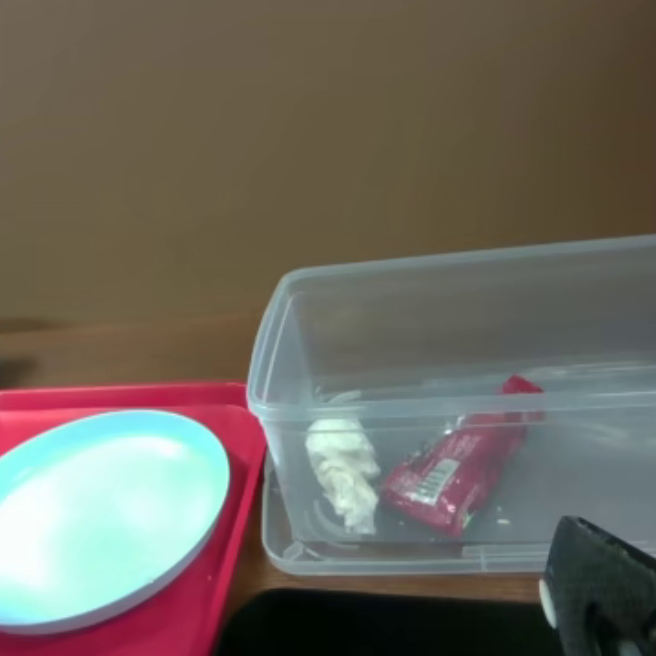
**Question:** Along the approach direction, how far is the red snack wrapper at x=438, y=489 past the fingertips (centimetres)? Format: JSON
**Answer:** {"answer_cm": 15.8}

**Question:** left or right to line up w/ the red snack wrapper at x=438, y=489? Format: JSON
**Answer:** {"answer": "right"}

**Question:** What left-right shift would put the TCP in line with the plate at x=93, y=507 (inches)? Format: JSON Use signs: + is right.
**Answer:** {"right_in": -4.4}

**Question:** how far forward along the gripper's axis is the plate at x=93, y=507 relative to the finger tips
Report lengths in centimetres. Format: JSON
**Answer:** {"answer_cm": 22.8}

